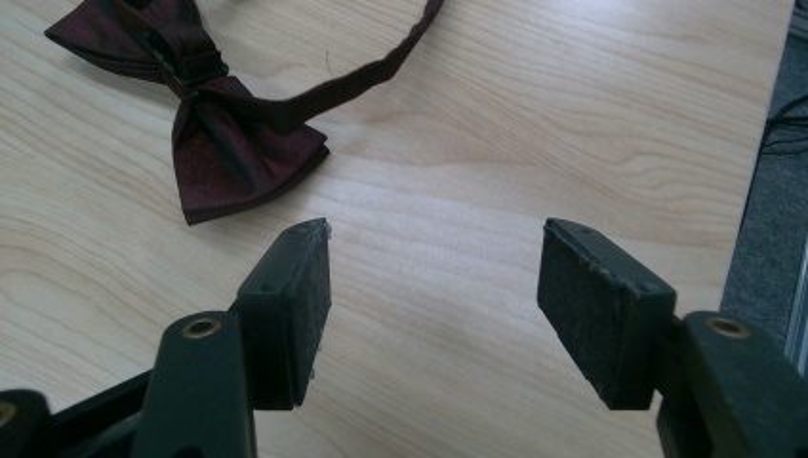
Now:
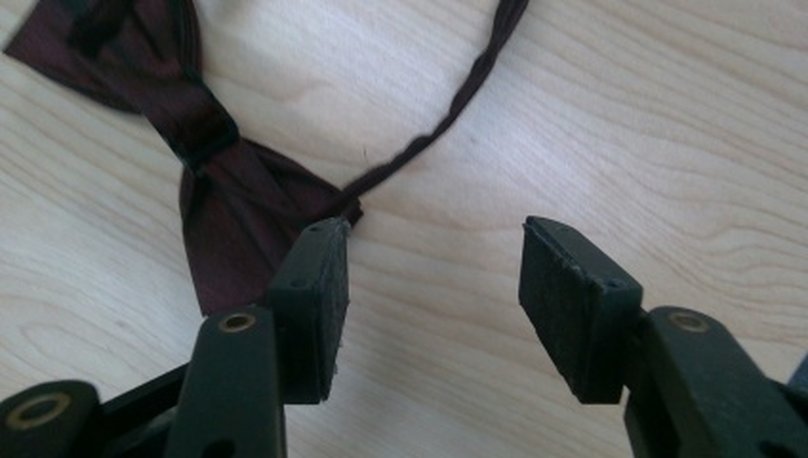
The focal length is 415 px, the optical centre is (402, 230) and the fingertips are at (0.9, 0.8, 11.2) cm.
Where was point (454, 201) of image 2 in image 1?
[406, 143]
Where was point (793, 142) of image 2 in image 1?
[663, 92]
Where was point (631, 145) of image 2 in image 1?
[542, 98]
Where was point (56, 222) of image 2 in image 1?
[53, 176]
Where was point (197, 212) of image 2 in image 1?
[186, 139]
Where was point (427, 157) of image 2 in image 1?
[381, 111]
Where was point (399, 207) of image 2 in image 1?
[360, 150]
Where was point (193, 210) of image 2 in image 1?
[183, 141]
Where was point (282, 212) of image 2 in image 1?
[259, 143]
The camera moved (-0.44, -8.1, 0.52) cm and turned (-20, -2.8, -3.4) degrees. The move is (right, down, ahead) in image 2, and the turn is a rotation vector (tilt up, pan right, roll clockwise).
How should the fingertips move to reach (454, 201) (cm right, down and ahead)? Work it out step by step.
In image 1: (406, 143)
Lens distortion: small
With the camera's turn undone = (406, 143) rotated by (20, 2.8, 3.4) degrees = (439, -27)
Disparity in y = -27 − 201 = -228 px
Pixels from centre = -27 − 230 = -257 px
Depth = (focal length × move down − pixels from centre × move ahead) ÷ disparity = (415 × (-8.1) − (-257) × 0.52) ÷ (-228) = (-3361.5 − (-133.64)) ÷ (-228) = -3227.86 ÷ (-228) = 14.2 cm
Right of the camera = (x − centre x) × depth ÷ focal length = (454 − 402) × 14.2 ÷ 415 = 1.8 cm
Down from the camera = (y − centre y) × depth ÷ focal length = (201 − 230) × 14.2 ÷ 415 = -1.0 cm
From the fingertips = (right, down, depth) − fingertips = (1.8, -1.0, 14.2) − (0.9, 0.8, 11.2) = (0.9, -1.8, 3.0) cm
Between the fingers? no
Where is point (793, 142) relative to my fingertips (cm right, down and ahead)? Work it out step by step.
In image 1: (663, 92)
Lens distortion: small
With the camera's turn undone = (663, 92) rotated by (20, 2.8, 3.4) degrees = (766, -86)
Disparity in y = -86 − 142 = -228 px
Pixels from centre = -86 − 230 = -316 px
Depth = (focal length × move down − pixels from centre × move ahead) ÷ disparity = (415 × (-8.1) − (-316) × 0.52) ÷ (-228) = (-3361.5 − (-164.32)) ÷ (-228) = -3197.18 ÷ (-228) = 14.0 cm
Right of the camera = (x − centre x) × depth ÷ focal length = (793 − 402) × 14.0 ÷ 415 = 13.2 cm
Down from the camera = (y − centre y) × depth ÷ focal length = (142 − 230) × 14.0 ÷ 415 = -3.0 cm
From the fingertips = (right, down, depth) − fingertips = (13.2, -3.0, 14.0) − (0.9, 0.8, 11.2) = (12.3, -3.8, 2.8) cm
Between the fingers? no
